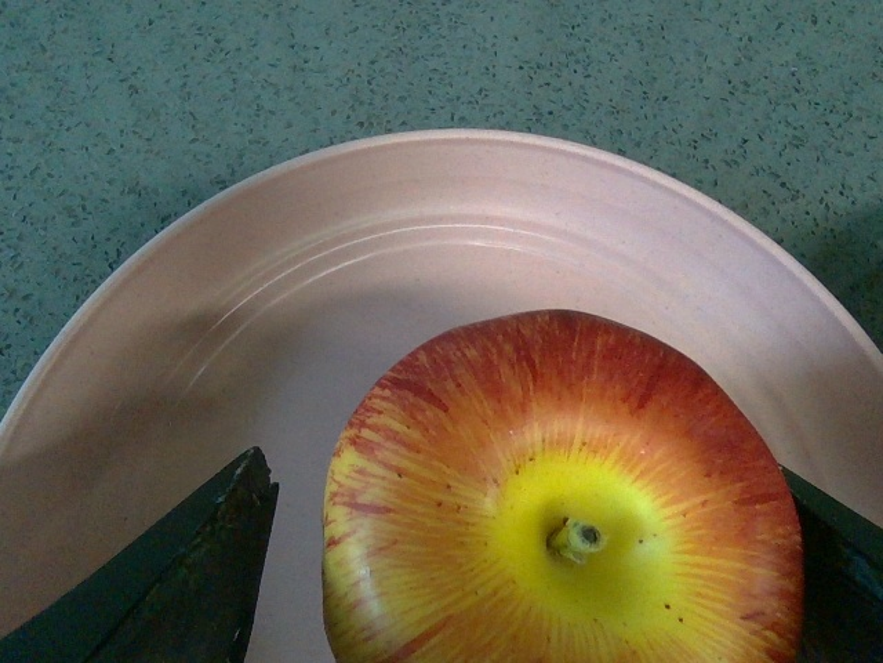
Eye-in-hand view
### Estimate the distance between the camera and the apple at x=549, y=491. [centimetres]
around 7.2cm

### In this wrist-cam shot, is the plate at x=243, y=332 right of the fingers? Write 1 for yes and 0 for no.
0

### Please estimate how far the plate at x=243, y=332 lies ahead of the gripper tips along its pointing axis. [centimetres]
around 4.6cm

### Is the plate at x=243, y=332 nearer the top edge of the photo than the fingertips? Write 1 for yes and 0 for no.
1

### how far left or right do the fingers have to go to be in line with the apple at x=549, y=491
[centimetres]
right 0.5cm

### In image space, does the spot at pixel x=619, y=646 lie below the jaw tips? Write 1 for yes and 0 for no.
1

